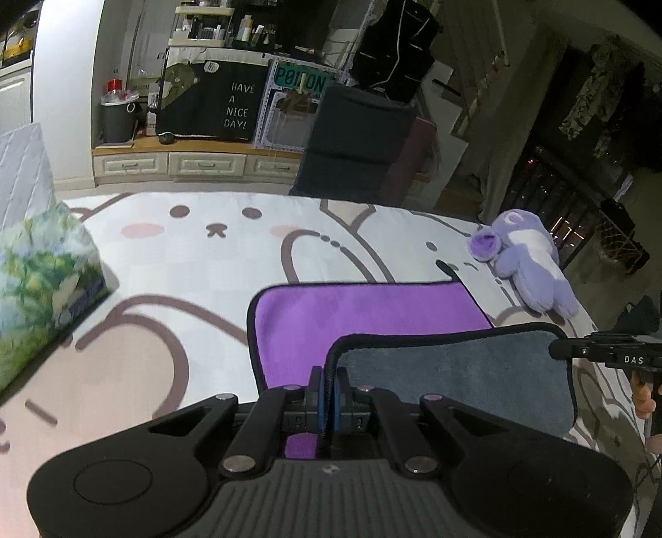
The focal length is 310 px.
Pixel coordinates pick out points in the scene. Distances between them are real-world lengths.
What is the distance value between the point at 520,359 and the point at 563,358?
7.9 cm

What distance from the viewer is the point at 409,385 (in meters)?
0.190

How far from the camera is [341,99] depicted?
31.76 inches

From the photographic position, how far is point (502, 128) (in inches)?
87.53

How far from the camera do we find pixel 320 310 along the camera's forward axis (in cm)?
27.2

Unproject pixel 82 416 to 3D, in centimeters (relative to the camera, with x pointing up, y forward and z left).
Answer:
(-7.6, 14.6, 16.5)

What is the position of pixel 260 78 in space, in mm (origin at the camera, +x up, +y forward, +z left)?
(1233, 1345, 385)

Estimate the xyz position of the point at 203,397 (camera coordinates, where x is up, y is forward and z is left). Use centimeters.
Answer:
(-6.5, 19.1, 8.6)

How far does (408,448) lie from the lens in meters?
0.065

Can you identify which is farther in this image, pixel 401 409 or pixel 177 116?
pixel 177 116

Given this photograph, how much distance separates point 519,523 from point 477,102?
2.494 metres

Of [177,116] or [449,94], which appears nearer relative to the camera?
[177,116]

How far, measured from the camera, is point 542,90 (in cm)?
176.0

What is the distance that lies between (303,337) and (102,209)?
0.908 ft

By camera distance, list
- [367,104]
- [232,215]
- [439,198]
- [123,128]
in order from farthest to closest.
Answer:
1. [439,198]
2. [123,128]
3. [367,104]
4. [232,215]

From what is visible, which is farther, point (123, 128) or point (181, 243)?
point (123, 128)

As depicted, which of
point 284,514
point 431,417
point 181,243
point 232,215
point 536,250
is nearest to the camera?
point 284,514

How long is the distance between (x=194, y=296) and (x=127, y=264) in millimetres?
79

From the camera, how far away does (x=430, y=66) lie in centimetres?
138.9

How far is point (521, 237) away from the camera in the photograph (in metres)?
0.441

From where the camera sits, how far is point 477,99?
1.713 m

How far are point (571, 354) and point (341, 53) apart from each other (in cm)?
191.2

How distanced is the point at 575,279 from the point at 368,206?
2278 mm
